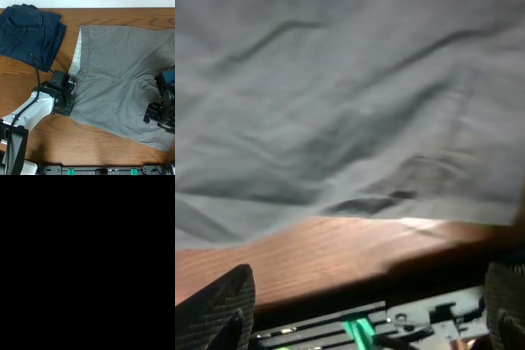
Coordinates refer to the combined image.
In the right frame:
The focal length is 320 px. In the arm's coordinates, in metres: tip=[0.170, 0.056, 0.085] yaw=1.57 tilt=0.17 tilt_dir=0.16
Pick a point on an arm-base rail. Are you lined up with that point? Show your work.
Arm-base rail: at (429, 311)
Where the gripper would land: (363, 136)
Error right in the image ≈ 0.048 m
Error up in the image ≈ -0.135 m
Image right, in the arm's axes = (cos(yaw), sin(yaw)) = (cos(1.57), sin(1.57)) = (0.001, 1.000)
Image up, in the arm's axes = (-sin(yaw), cos(yaw)) = (-1.000, 0.001)
Move = error right · image right + error up · image up = 0.048 · (0.001, 1.000) + (-0.135) · (-1.000, 0.001) = (0.135, 0.048) m
New position = tip + move = (0.170, 0.056) + (0.135, 0.048) = (0.305, 0.104) m
Length of the move = √(0.135² + 0.048²) = 0.143 m
Lined up (within 0.02 m)? 0.143 ≥ 0.02, so no
